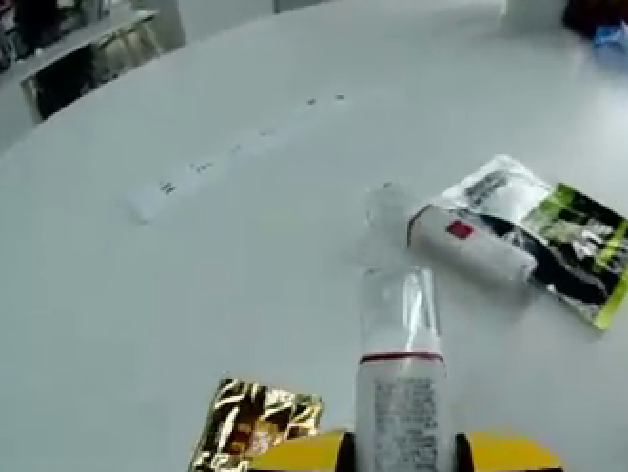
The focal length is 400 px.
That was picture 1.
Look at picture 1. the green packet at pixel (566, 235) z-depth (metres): 0.251
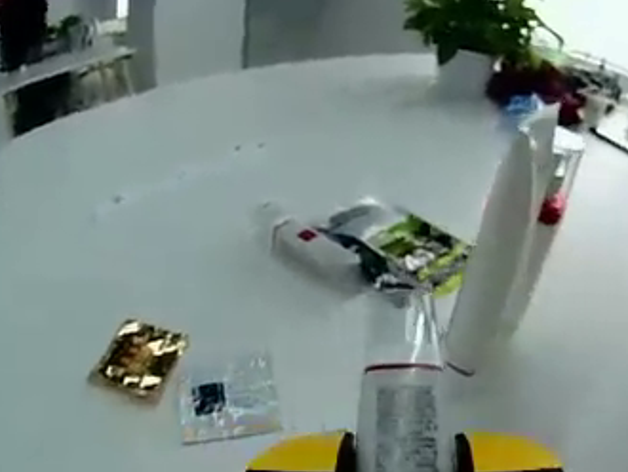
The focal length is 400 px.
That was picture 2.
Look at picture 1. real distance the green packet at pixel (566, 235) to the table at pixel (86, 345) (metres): 0.360
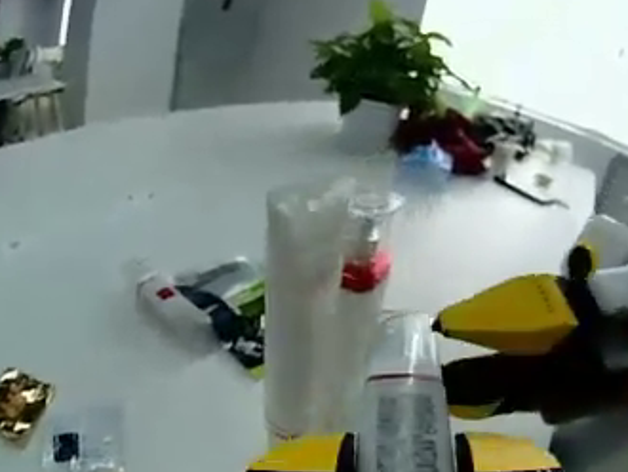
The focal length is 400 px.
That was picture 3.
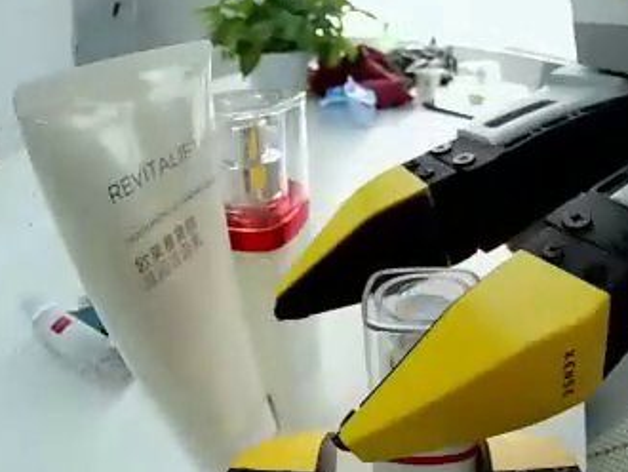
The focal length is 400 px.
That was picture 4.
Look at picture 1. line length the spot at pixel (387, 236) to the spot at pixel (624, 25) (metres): 0.670
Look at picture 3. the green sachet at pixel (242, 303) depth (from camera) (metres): 0.382
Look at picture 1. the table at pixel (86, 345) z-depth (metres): 0.255
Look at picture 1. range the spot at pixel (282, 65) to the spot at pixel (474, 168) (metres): 0.386
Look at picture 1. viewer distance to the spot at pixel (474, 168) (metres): 0.329
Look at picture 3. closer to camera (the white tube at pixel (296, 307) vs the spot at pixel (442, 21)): white tube at pixel (296, 307)
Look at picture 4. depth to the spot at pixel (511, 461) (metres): 0.077
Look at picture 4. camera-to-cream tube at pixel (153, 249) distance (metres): 0.089
